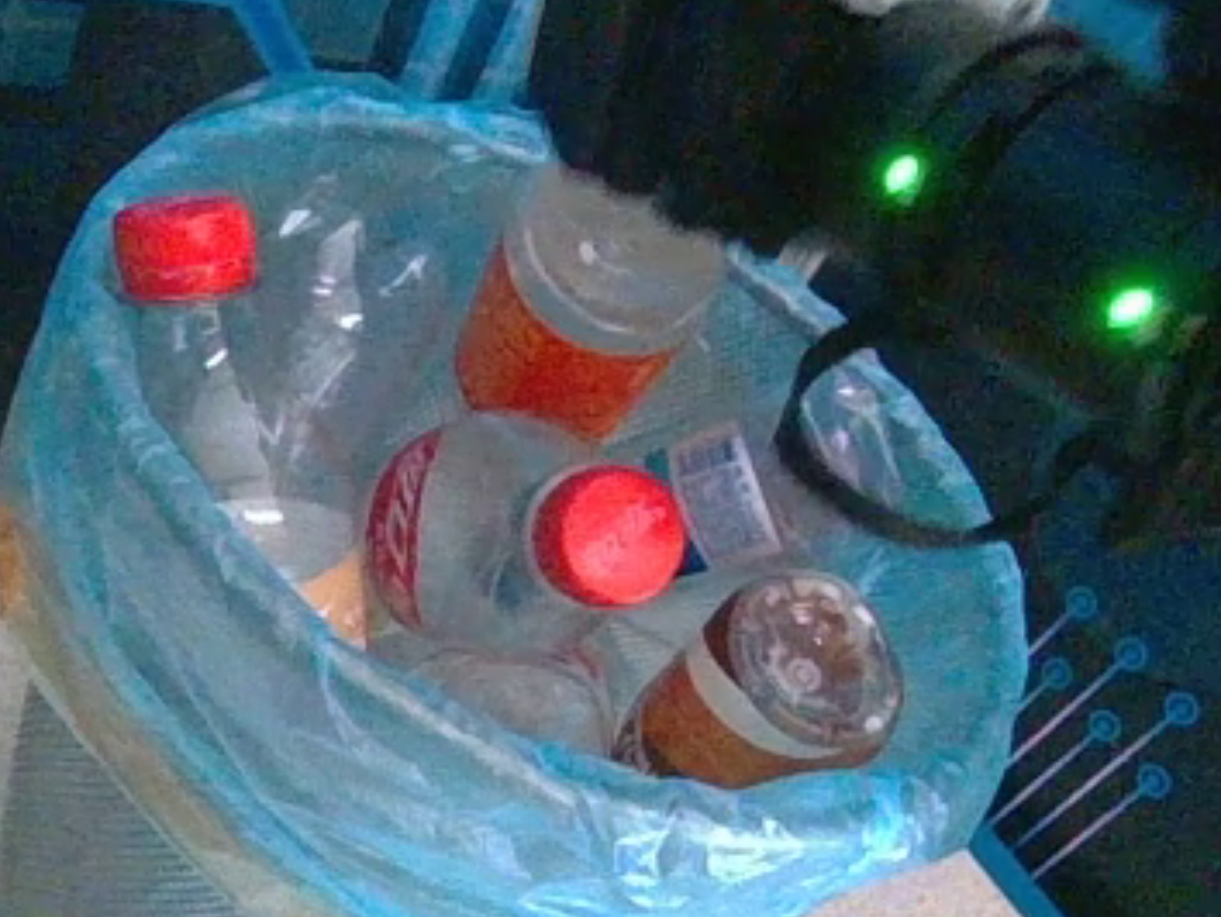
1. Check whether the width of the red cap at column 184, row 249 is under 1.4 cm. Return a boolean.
false
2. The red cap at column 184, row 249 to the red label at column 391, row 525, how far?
Just about 9 cm.
